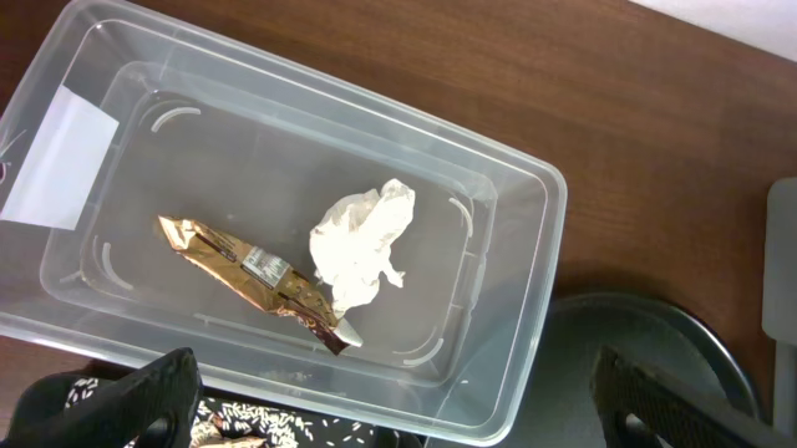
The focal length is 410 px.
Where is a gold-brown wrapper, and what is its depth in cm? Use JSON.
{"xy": [253, 271], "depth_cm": 29.7}
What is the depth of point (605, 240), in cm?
39.8
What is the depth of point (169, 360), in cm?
8.4
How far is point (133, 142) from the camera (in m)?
0.311
